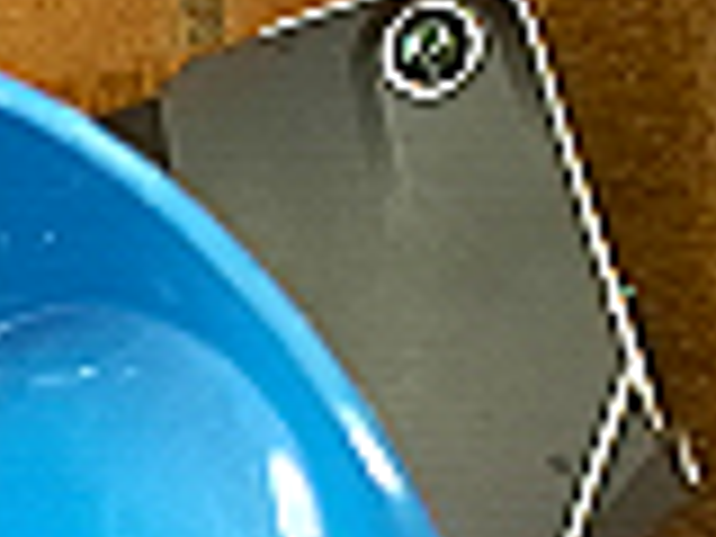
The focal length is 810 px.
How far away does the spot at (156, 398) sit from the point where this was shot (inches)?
6.4in
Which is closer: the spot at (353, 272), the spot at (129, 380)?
The spot at (129, 380)
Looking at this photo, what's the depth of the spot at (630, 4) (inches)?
27.6in
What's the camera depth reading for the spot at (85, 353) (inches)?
6.5in
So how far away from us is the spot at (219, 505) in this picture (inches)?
6.2in
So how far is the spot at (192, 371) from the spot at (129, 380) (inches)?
0.6in
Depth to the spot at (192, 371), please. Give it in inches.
6.3in
